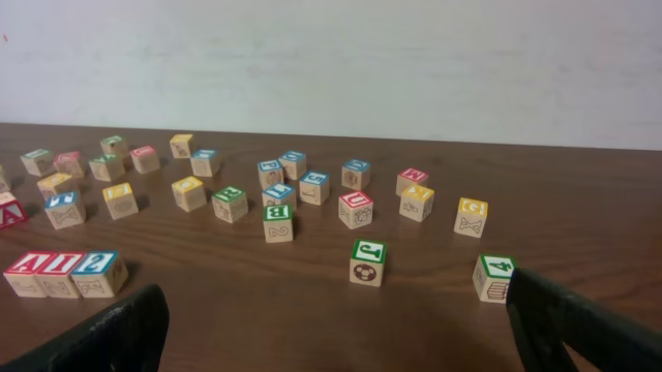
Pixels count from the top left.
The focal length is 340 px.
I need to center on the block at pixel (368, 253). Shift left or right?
right

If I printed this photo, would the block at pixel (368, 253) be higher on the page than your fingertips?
Yes.

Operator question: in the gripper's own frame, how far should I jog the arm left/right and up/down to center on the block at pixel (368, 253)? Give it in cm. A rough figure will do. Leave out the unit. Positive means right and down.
4, 12

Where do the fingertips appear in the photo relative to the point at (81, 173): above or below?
Below.

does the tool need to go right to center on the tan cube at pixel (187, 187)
No.

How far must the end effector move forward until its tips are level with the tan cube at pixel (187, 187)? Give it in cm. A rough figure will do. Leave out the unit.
30

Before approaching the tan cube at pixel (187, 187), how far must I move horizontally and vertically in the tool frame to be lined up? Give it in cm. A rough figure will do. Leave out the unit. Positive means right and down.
-18, 10

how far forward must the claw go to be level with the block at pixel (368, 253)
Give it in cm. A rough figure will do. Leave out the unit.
19

